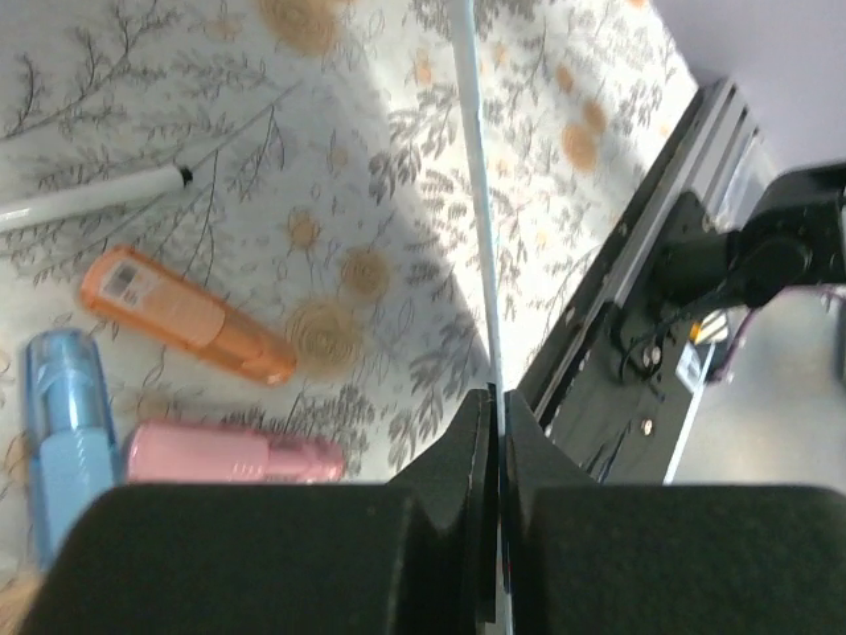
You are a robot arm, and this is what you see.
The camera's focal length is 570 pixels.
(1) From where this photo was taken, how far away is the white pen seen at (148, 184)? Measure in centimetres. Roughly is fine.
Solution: 23 centimetres.
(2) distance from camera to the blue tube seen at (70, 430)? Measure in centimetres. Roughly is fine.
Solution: 19 centimetres.
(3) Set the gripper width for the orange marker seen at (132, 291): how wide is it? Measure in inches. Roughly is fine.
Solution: 1 inch.
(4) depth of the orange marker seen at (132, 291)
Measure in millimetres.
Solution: 214 millimetres.
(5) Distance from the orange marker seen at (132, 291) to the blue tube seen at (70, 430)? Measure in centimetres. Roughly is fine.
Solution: 5 centimetres.
